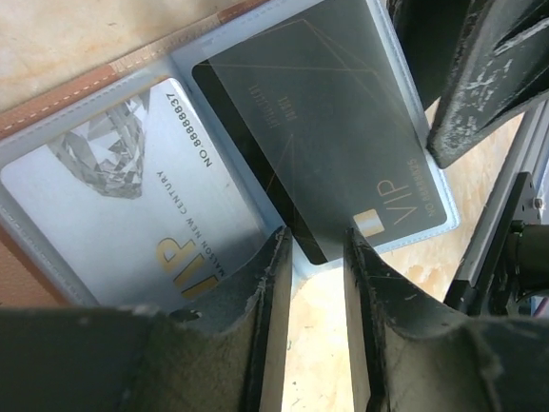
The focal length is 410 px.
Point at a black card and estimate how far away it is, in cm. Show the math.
Location: (300, 88)
Edge pixels: (273, 27), (382, 244)
Size in pixels = √((382 - 273)² + (244 - 27)²) = 243 px
Real size ≈ 8.2 cm
Depth = focal length × real size / size in pixels = 410 × 8.2 / 243 = 13.8 cm
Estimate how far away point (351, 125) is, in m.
0.131
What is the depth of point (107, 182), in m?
0.103
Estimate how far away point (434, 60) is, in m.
0.154
